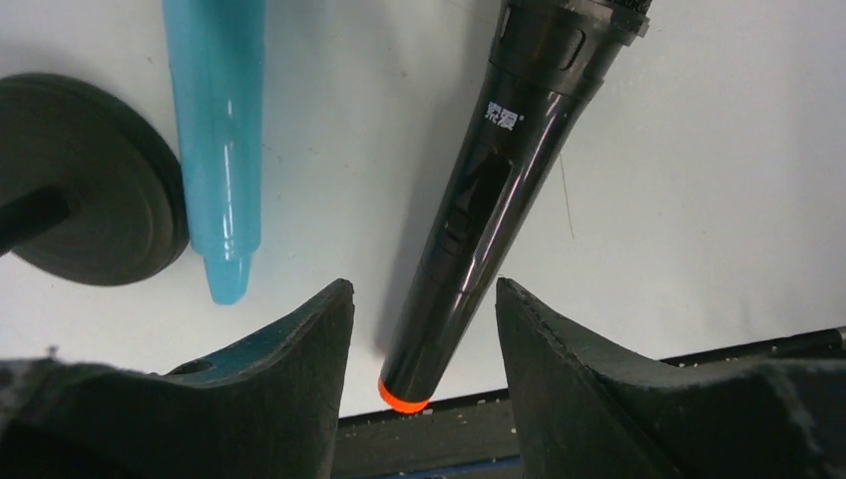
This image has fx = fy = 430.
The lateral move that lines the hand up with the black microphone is 4.2 centimeters right.
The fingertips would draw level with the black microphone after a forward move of 5.0 centimeters.
